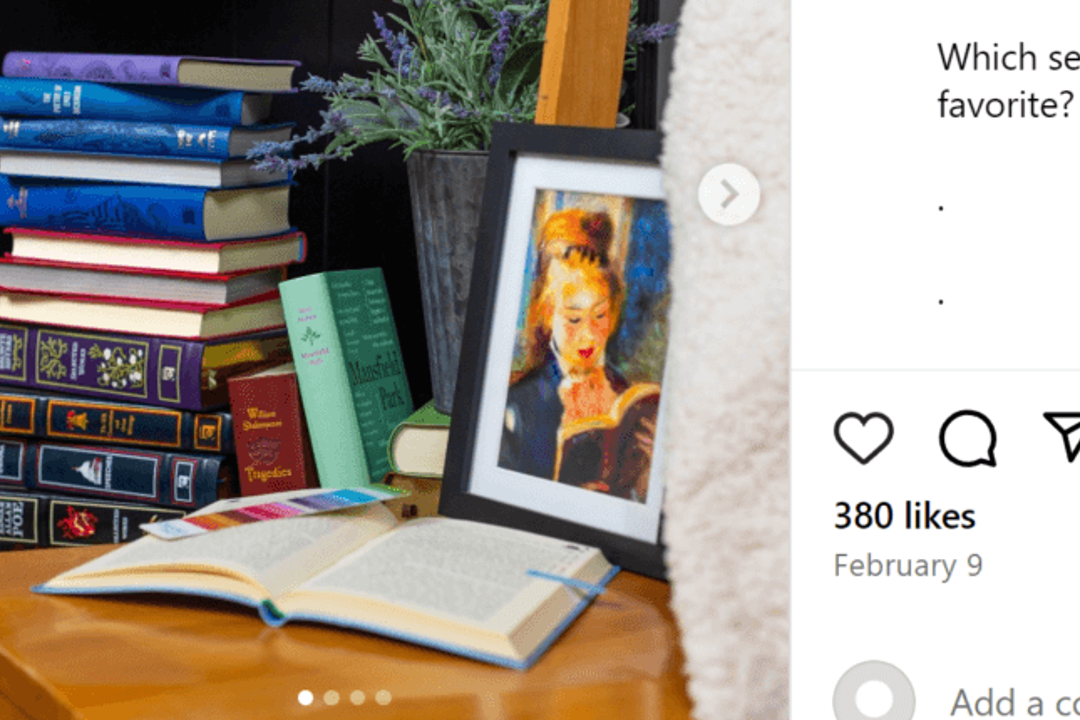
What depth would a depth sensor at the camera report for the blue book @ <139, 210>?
120.8cm.

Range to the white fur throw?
79.6cm.

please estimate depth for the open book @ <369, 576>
81.0cm.

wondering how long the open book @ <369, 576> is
28.0cm.

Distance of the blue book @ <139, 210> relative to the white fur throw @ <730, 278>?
60.2cm.

